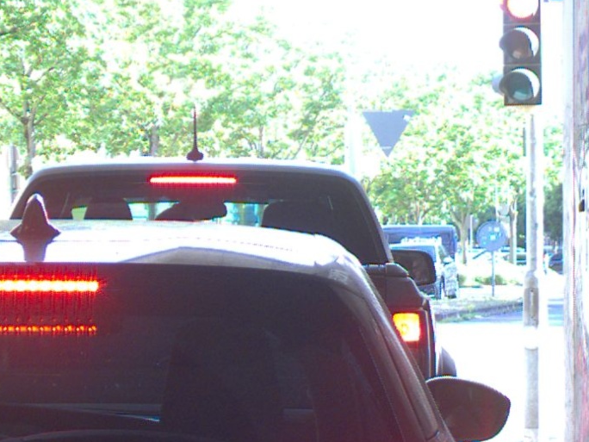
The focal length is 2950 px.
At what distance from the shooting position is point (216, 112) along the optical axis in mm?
79228

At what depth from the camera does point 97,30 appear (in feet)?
198

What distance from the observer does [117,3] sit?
5859cm

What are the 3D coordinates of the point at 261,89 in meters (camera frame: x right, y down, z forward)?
(-0.89, -3.47, 78.15)

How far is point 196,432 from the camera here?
466 centimetres

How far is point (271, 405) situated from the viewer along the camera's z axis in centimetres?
457

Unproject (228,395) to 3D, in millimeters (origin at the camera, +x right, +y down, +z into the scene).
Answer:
(-103, 272, 4645)

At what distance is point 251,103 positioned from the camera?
77833 millimetres

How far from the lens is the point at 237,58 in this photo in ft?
259

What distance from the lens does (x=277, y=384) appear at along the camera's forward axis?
15.5 feet

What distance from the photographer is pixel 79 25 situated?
2407 inches
